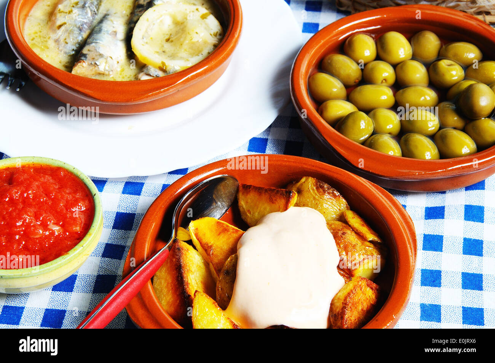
**Question:** The terracotta dish at (280,176) — depth, in metres?
**Answer:** Roughly 0.384 m.

**Question:** The roasted potato wedge at (182,281) — depth, in metres?
**Answer:** Roughly 0.326 m.

**Question:** The terracotta bowl of potatoes at (253,206) — depth, in metres?
**Answer:** Roughly 0.365 m.

**Question:** The lemon slice — depth, in metres?
**Answer:** Roughly 0.463 m.

